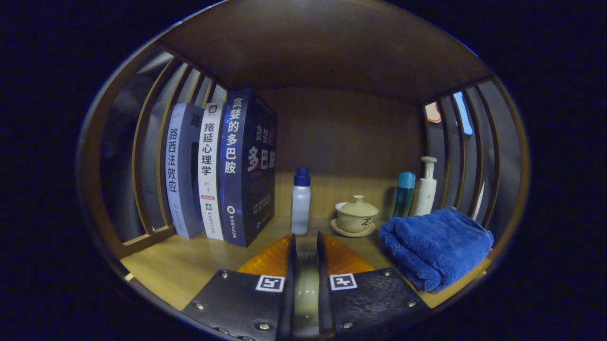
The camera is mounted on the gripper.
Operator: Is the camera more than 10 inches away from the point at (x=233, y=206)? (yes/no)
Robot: No
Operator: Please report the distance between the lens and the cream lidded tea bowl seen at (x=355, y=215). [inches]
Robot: Approximately 9.5 inches.
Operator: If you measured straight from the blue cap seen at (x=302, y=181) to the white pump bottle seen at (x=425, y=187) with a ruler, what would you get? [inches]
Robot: Estimated: 10.5 inches.
